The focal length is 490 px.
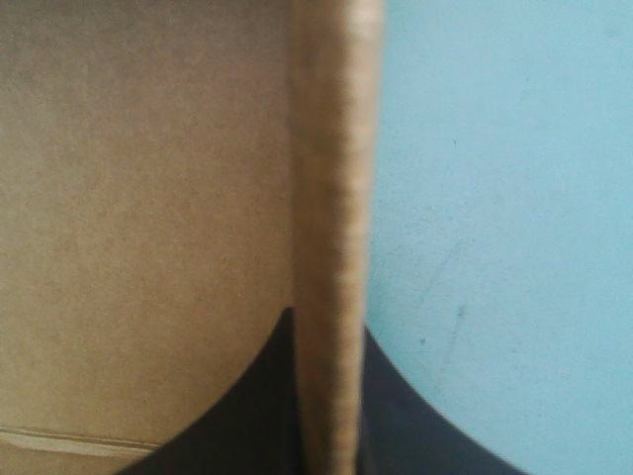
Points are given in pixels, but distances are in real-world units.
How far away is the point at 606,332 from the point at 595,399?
0.160ft

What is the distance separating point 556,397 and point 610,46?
30.1 cm

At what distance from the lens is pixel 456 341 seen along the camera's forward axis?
37.6 centimetres

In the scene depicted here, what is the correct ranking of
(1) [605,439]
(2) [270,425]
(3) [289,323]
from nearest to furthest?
(2) [270,425] → (3) [289,323] → (1) [605,439]

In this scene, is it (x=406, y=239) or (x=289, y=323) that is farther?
(x=406, y=239)

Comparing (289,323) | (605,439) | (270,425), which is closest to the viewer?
(270,425)

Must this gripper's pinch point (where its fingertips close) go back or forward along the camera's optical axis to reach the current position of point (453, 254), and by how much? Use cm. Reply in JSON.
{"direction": "forward", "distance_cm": 27.3}

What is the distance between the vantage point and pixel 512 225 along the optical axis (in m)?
0.397

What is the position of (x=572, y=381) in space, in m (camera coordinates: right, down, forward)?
(0.187, 0.122, 0.360)

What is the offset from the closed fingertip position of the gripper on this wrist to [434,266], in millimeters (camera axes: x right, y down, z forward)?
(95, 10, 272)

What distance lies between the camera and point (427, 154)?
0.421 metres

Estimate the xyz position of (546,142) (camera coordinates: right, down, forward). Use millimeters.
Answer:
(194, -60, 413)

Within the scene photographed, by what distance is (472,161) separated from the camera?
0.416 metres

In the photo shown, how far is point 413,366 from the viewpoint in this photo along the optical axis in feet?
1.227

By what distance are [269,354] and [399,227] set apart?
1.061 ft

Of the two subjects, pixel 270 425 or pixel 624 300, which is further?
pixel 624 300

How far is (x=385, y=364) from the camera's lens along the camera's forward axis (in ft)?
0.294

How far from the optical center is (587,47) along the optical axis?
0.434 metres

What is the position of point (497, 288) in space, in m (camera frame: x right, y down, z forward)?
(0.143, 0.058, 0.385)

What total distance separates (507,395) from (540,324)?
0.059m

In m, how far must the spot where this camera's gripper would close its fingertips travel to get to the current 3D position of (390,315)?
0.275

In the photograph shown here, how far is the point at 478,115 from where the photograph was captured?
0.427m

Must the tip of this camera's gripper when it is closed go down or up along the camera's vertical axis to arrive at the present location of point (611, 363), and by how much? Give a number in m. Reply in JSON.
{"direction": "down", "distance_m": 0.077}

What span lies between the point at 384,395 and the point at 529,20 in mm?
458

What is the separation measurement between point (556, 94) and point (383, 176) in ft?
0.542

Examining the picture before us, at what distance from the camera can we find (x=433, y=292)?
0.388 m
